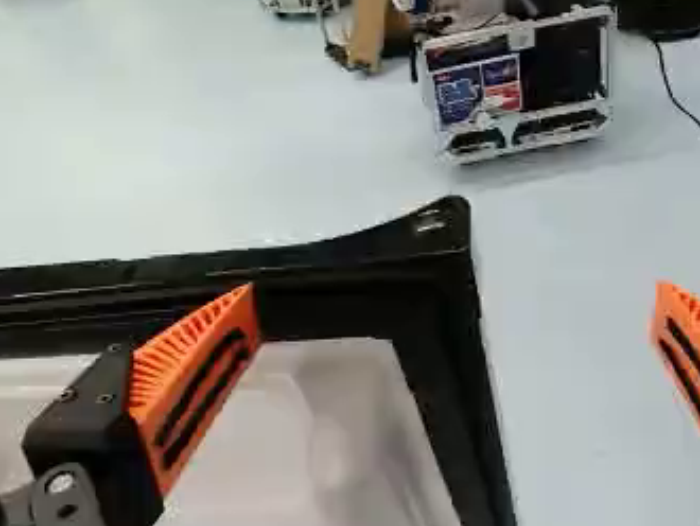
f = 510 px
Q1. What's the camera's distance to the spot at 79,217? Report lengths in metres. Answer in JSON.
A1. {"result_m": 1.914}

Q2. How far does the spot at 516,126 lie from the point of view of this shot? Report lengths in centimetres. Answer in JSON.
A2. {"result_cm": 142.3}

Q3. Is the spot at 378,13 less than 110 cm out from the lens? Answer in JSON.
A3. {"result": false}

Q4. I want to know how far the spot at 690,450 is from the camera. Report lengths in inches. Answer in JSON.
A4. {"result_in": 31.4}

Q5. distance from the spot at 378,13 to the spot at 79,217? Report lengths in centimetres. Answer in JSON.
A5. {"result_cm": 137.0}

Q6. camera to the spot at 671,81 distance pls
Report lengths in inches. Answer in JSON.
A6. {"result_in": 63.2}

